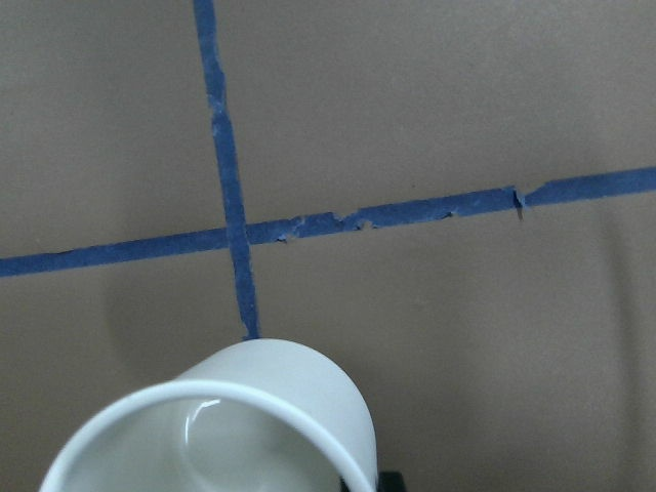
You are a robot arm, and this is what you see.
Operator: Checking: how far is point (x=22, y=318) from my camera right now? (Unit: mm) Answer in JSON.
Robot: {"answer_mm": 243}
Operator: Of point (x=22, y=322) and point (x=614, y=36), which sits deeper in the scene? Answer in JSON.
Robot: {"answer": "point (x=22, y=322)"}
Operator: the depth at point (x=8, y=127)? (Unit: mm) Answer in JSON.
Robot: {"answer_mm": 240}
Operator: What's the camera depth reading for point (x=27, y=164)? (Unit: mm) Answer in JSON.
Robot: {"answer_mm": 239}
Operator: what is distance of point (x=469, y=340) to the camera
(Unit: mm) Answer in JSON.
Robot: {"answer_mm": 205}
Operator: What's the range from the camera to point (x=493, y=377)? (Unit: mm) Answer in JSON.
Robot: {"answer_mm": 204}
